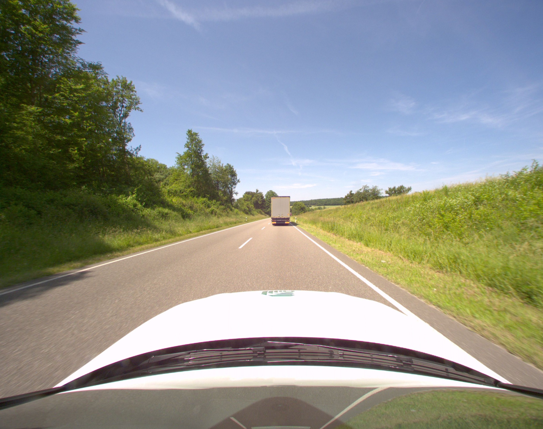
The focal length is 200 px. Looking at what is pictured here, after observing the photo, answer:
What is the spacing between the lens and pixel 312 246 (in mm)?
9597

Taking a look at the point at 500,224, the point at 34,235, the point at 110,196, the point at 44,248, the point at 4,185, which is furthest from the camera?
the point at 110,196

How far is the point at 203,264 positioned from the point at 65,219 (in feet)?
36.5

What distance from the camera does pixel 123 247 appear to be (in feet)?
33.9

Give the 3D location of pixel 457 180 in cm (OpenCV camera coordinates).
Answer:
(1465, -258, 1638)

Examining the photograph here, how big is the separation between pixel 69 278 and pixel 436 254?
9.54 m

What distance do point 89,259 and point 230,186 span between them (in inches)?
2643

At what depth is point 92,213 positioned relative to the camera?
530 inches

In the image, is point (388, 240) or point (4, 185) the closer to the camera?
point (388, 240)

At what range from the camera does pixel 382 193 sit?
72921 mm

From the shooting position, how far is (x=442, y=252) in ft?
18.4

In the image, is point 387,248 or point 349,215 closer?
point 387,248

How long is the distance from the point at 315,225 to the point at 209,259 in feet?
60.9

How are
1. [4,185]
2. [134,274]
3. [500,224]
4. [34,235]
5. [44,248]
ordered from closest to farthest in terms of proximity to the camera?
[134,274], [500,224], [44,248], [34,235], [4,185]

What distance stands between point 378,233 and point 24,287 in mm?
11258

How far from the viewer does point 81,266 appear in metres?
6.20

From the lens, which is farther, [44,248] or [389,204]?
[389,204]

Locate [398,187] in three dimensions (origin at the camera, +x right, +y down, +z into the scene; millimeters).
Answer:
(41541, -8556, 68229)

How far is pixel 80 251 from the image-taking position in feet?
27.3

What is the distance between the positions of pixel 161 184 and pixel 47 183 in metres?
14.0

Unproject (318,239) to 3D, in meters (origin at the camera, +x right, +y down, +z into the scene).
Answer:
(2.56, 1.55, 11.98)

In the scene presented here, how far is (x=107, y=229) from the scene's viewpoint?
13.0 m

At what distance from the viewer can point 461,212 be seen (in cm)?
866
